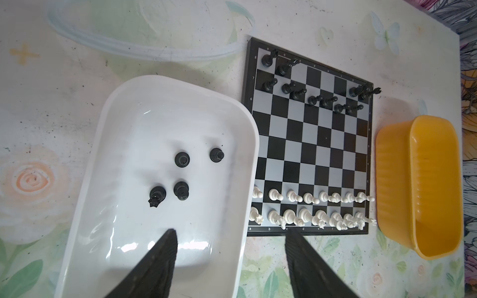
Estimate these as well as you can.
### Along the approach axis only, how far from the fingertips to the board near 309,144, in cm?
About 19.4 cm

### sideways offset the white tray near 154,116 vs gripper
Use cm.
10.1 cm left

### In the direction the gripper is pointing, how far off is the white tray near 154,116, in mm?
About 155 mm

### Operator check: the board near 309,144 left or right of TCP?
Right

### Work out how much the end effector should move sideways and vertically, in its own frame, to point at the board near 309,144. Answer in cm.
13.6 cm right and 4.3 cm down

